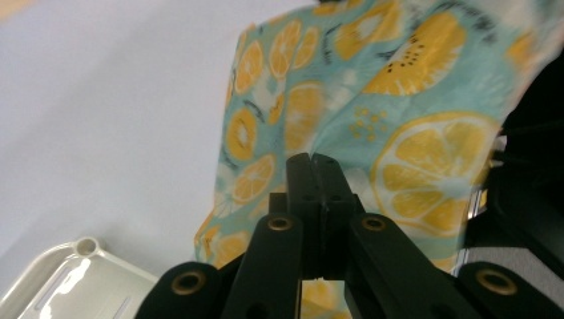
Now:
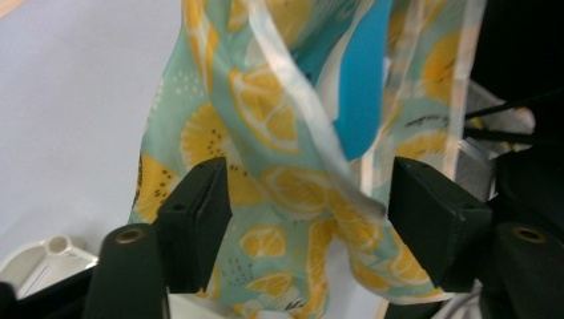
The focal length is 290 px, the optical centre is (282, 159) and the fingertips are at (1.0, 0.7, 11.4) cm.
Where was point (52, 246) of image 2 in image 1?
[79, 249]
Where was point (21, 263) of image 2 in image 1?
[42, 266]
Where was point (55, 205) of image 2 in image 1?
[75, 205]
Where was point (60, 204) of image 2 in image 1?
[81, 204]
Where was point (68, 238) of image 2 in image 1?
[95, 240]
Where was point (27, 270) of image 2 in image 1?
[46, 273]
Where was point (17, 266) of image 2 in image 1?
[38, 270]
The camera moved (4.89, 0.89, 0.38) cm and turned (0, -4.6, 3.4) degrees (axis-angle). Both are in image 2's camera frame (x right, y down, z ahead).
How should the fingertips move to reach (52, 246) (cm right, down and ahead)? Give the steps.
Same point in image 1: (79, 249)
Lens distortion: small
Corrected for the turn = (79, 249) rotated by (0, 4.6, -3.4) degrees = (117, 255)
Disparity in x = 117 - 52 = 65 px
Pixels from centre = 117 - 282 = -165 px
Depth = (focal length · move right - pixels from centre · move ahead) / disparity = (290 · 4.89 - (-165) · 0.38) / 65 = (1418.1 - (-62.7)) / 65 = 1480.8 / 65 = 22.8 cm
Right of the camera ≈ -18.3 cm
Down from the camera ≈ 6.9 cm
Offset = (right, down, depth) - fingertips = (-18.3, 6.9, 22.8) - (1.0, 0.7, 11.4) = (-19.3, 6.2, 11.4) cm
If I closed now, would that point be between the fingertips? no
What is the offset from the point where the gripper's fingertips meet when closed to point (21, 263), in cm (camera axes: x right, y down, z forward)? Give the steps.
Same point in image 1: (42, 266)
Lens distortion: small
Corrected for the turn = (42, 266) rotated by (0, 4.6, -3.4) degrees = (85, 272)
Disparity in x = 85 - 21 = 64 px
Pixels from centre = 85 - 282 = -197 px
Depth = (focal length · move right - pixels from centre · move ahead) / disparity = (290 · 4.89 - (-197) · 0.38) / 64 = (1418.1 - (-74.86)) / 64 = 1492.96 / 64 = 23.3 cm
Right of the camera ≈ -21.2 cm
Down from the camera ≈ 8.4 cm
Offset = (right, down, depth) - fingertips = (-21.2, 8.4, 23.3) - (1.0, 0.7, 11.4) = (-22.2, 7.7, 11.9) cm
If I closed now, would that point be between the fingertips? no
